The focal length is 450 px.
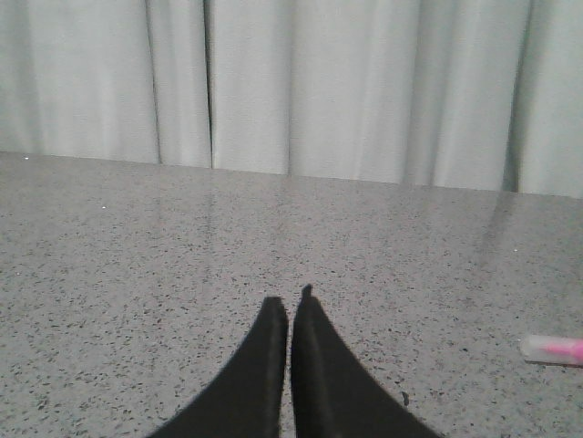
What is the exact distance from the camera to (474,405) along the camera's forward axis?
0.777 ft

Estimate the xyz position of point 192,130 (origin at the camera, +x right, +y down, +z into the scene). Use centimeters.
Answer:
(-13.6, -9.7, 61.7)

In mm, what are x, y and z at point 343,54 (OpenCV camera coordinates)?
(68, -193, 593)

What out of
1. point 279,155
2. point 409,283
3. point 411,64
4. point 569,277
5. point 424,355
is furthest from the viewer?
point 279,155

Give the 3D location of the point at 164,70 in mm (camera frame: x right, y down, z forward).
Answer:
(-170, -173, 600)

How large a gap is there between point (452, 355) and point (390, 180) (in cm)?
37.1

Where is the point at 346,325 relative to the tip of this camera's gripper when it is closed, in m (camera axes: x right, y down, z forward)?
(0.036, 0.049, 0.180)

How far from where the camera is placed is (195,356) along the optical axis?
25.9 cm

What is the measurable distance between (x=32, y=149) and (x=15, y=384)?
51.3 cm

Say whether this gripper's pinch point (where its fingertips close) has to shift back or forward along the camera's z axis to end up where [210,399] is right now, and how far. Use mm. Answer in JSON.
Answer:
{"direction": "back", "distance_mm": 47}

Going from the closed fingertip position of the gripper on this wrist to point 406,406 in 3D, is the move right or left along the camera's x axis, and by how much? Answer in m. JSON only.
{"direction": "right", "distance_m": 0.059}

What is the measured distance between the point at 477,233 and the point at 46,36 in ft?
1.943

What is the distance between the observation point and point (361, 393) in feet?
0.238

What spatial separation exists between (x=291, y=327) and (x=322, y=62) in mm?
435

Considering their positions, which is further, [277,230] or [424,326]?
[277,230]

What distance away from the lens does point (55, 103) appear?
2.062 ft

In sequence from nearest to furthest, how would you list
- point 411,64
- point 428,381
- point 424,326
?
1. point 428,381
2. point 424,326
3. point 411,64

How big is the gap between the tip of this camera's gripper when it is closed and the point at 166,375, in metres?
0.157

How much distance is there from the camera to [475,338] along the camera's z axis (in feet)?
0.962

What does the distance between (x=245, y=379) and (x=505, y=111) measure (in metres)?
0.613

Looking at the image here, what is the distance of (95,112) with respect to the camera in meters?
0.622

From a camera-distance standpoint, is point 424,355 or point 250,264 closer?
point 424,355

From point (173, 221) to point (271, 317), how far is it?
366mm

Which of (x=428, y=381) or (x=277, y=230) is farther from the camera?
(x=277, y=230)

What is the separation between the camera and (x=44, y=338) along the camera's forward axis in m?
0.267

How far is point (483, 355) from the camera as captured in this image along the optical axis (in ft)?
0.907

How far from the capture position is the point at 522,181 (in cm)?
62.5
